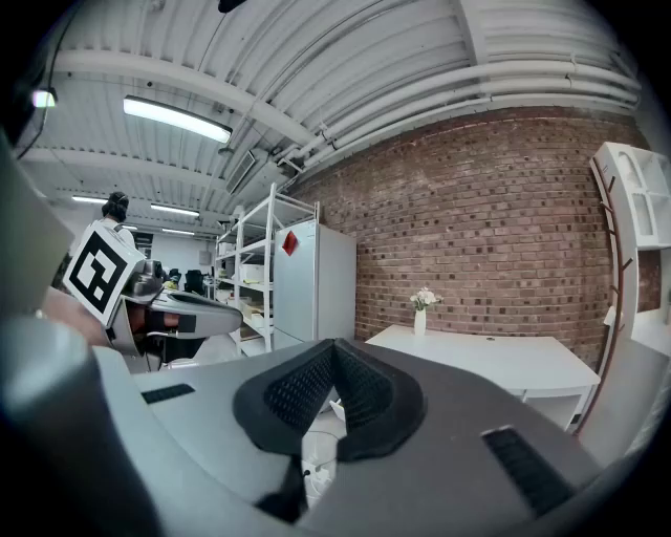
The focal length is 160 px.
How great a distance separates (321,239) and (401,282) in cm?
72.9

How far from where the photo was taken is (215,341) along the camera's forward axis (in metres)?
2.392

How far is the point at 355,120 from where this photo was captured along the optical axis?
1.150 metres

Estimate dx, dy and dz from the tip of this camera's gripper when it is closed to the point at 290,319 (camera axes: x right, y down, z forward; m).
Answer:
(-0.338, 0.357, 1.043)

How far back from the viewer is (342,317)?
50.38 inches

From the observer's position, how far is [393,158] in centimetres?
132.7

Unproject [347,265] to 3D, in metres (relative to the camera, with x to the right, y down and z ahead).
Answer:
(0.095, 0.003, 1.350)

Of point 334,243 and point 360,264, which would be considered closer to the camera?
point 334,243

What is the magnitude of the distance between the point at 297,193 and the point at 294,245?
1551mm

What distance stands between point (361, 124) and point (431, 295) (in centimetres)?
187.2

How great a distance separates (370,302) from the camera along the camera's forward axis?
1.418m

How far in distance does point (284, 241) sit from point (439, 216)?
1.211 m

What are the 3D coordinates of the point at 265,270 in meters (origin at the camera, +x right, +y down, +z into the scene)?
(-0.625, 0.040, 1.340)

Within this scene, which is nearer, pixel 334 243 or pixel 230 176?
pixel 334 243

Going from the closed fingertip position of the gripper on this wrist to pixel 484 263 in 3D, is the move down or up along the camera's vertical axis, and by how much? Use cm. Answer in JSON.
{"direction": "up", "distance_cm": 6.5}

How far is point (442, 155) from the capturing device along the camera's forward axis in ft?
3.371

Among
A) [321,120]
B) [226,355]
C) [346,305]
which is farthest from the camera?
[226,355]

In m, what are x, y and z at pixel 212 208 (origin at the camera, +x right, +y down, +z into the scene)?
(-3.678, -1.702, 3.870)

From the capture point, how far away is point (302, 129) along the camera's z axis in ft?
4.980

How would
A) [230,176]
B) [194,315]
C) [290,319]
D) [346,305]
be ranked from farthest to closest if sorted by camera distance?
1. [230,176]
2. [346,305]
3. [290,319]
4. [194,315]

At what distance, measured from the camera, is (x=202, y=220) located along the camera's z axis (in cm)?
442.4

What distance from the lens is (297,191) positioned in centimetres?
233.0

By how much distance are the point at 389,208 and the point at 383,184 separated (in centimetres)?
27.1

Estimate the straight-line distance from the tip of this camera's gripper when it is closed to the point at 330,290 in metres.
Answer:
1.064

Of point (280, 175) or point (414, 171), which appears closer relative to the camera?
point (414, 171)

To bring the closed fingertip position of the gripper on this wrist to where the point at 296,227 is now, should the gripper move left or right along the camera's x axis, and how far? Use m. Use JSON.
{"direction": "left", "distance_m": 0.297}

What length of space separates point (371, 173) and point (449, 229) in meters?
0.946
